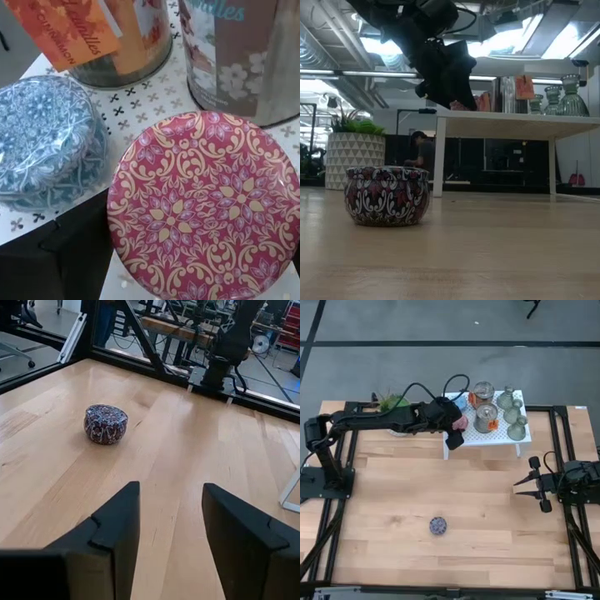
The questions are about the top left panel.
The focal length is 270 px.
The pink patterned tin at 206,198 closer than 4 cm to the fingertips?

Yes

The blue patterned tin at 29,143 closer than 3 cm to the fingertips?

No

